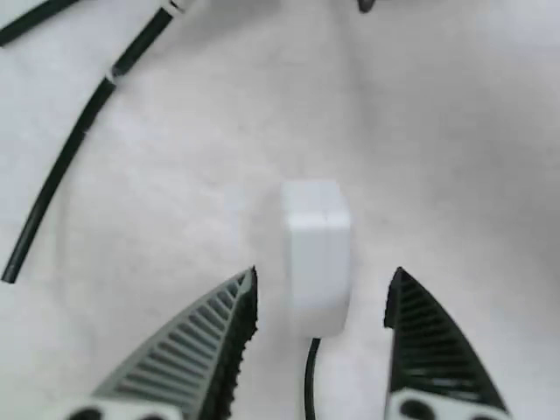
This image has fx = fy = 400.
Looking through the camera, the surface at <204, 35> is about one hundred twenty-eight millimetres away.
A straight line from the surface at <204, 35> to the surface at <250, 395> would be one hundred forty millimetres long.
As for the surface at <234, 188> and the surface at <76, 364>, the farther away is the surface at <76, 364>.
